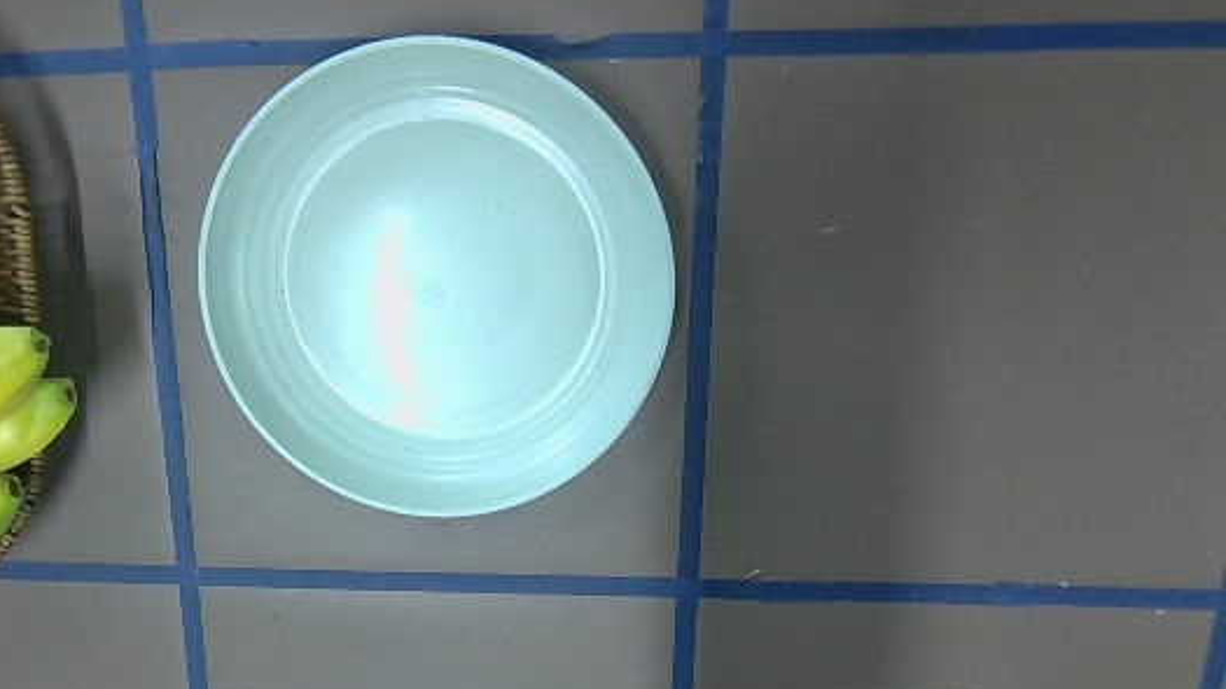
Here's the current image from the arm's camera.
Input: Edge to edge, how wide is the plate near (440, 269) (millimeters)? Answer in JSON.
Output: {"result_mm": 198}
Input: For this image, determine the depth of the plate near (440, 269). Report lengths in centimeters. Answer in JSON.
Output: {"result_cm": 47}
